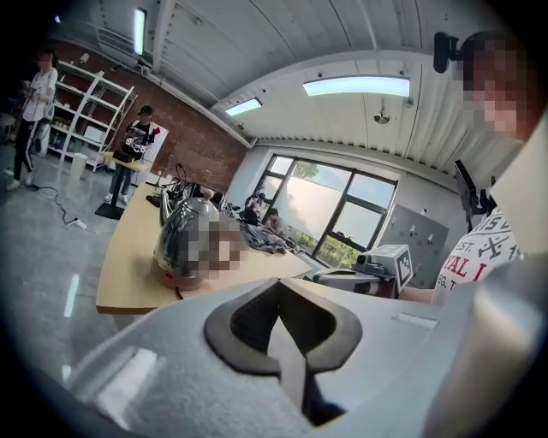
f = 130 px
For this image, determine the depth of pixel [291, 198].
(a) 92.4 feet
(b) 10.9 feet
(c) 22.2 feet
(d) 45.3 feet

(b)

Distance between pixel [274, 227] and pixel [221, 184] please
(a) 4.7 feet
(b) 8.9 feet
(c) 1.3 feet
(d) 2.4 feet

(b)

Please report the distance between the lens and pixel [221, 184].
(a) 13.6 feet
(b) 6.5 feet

(a)

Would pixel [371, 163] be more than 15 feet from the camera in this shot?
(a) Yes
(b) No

(b)

